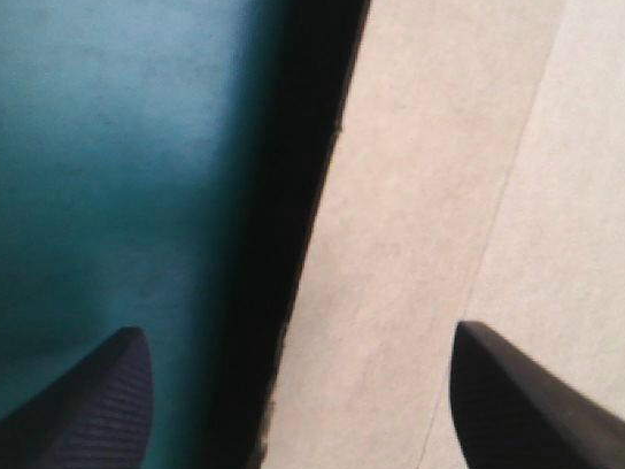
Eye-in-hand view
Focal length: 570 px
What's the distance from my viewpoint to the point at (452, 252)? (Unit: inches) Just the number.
7.4
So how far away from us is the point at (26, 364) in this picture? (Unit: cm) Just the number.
13.3
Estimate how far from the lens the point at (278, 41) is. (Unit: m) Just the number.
0.143
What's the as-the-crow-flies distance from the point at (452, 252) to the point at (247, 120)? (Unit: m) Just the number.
0.084
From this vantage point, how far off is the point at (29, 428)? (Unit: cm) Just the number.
7.9
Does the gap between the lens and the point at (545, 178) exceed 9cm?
Yes.
